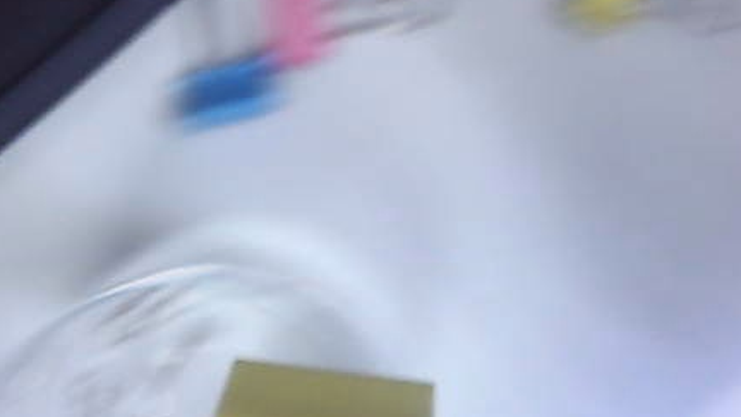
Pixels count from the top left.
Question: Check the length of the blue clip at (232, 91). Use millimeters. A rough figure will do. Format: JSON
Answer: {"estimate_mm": 28}

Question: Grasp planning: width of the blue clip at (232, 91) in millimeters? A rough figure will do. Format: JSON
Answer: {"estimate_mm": 16}

